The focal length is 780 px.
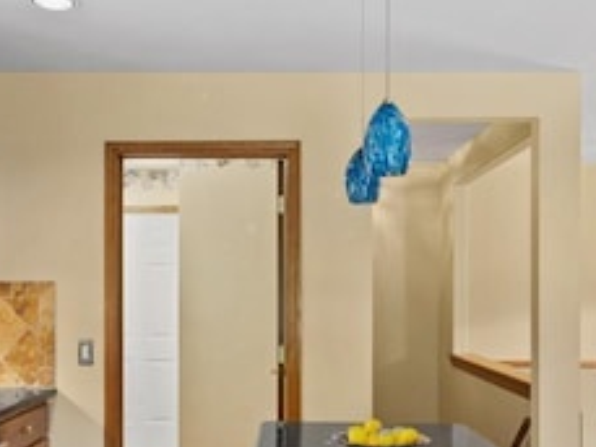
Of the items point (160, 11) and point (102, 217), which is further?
point (102, 217)

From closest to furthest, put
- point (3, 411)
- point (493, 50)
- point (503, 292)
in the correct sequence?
1. point (3, 411)
2. point (493, 50)
3. point (503, 292)

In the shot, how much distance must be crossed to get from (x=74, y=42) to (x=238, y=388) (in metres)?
2.82

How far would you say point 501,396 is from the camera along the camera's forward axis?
4868 millimetres

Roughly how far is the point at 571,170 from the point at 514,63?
0.57 meters

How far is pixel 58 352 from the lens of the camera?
3.72 m

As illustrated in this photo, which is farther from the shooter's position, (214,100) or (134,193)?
(134,193)

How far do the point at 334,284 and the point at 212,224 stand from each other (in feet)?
6.46

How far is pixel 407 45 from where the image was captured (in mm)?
3501

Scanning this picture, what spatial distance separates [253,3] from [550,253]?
1.83m

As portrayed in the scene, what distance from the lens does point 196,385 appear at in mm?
5398

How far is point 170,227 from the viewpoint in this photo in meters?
6.60

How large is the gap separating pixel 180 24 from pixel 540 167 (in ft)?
5.92

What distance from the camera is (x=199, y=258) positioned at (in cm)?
554

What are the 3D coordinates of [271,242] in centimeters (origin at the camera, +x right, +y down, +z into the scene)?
(-19, 16, 562)

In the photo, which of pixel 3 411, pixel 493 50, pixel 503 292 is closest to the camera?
pixel 3 411

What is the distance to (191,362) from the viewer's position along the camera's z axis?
5.41m

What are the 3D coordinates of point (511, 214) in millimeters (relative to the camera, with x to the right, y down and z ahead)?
(1523, -41, 5754)

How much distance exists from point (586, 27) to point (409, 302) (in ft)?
12.2

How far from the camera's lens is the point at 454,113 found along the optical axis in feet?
12.8

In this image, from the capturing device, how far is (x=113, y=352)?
12.2 feet

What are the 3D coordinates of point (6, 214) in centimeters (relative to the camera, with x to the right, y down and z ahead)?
(-142, -3, 379)

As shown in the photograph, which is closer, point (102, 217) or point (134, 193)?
point (102, 217)
